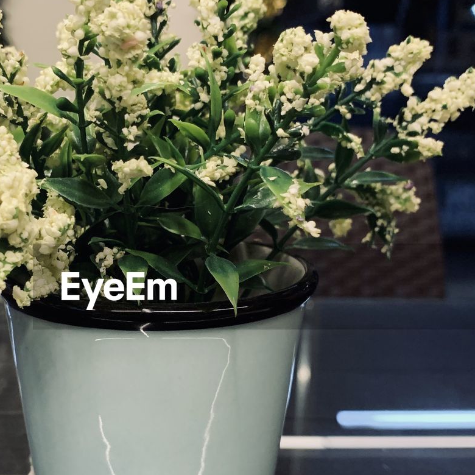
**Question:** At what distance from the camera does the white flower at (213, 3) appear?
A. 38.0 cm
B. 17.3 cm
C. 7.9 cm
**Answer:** A.

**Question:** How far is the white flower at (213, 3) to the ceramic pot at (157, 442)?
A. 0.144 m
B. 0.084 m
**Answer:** A.

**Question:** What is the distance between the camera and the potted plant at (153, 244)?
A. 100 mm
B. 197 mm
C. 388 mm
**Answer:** C.

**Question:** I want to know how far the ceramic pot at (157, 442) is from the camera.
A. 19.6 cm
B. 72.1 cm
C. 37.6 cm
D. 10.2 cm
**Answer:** C.

